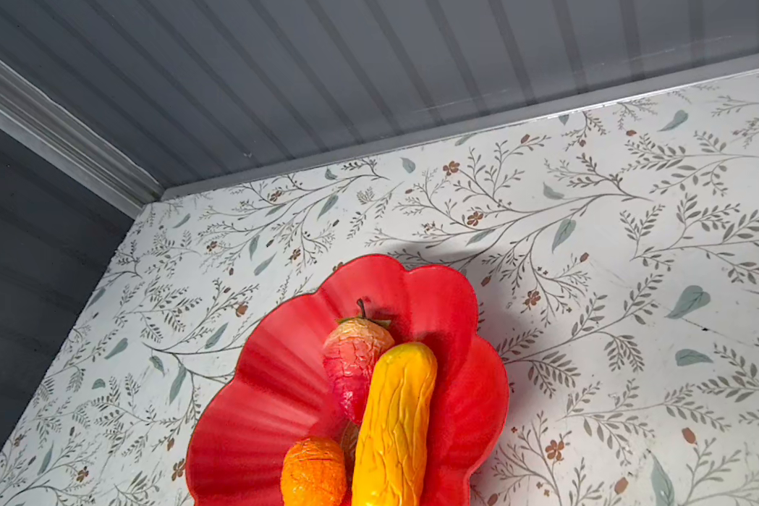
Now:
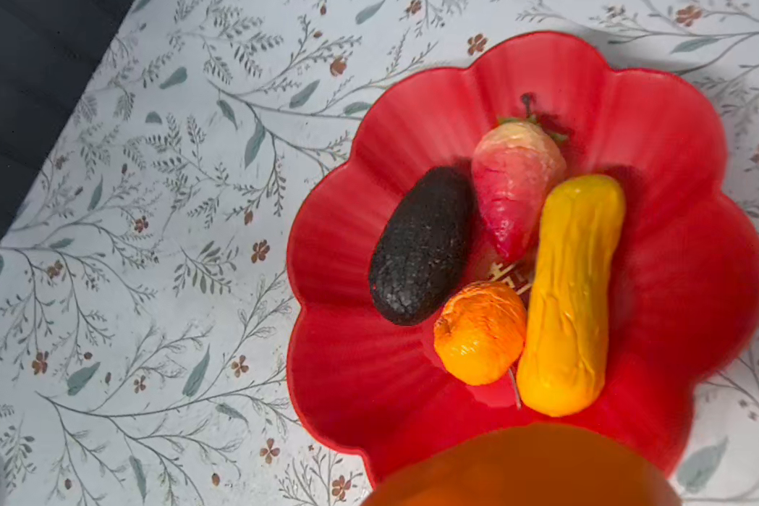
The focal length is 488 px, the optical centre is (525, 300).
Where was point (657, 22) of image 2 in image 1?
[456, 227]
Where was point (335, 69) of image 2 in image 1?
[239, 312]
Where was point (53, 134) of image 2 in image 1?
[15, 418]
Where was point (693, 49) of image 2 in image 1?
[480, 239]
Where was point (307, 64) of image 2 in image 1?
[219, 313]
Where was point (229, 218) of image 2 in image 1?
[155, 449]
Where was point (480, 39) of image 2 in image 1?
[341, 266]
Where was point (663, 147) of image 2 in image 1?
[451, 313]
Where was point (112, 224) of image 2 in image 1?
[58, 481]
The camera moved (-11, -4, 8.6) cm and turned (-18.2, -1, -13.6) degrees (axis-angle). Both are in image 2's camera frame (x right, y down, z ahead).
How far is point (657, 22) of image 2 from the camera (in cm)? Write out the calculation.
In image 1: (456, 227)
Lens distortion: small, but non-square pixels can throw off triangulation
Estimated depth ≈ 32.0 cm
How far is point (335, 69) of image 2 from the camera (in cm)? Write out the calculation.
In image 1: (239, 312)
Lens distortion: small, but non-square pixels can throw off triangulation
Estimated depth ≈ 38.7 cm
